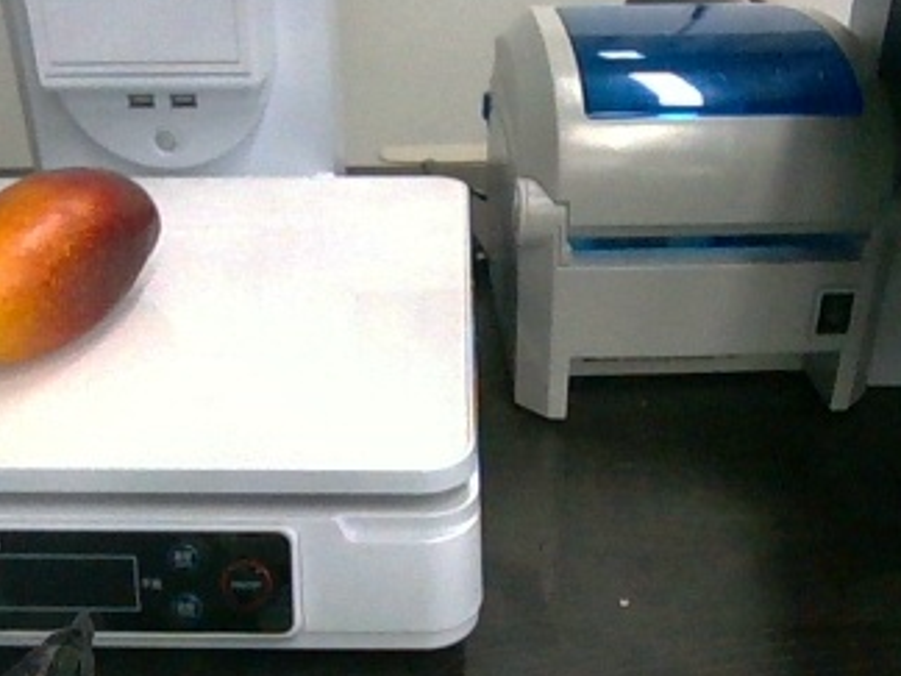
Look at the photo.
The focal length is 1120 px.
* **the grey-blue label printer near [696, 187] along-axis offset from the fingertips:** 408 millimeters
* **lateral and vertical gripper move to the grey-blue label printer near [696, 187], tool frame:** right 102 millimeters, then down 98 millimeters
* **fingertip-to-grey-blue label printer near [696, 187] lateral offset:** right 102 millimeters
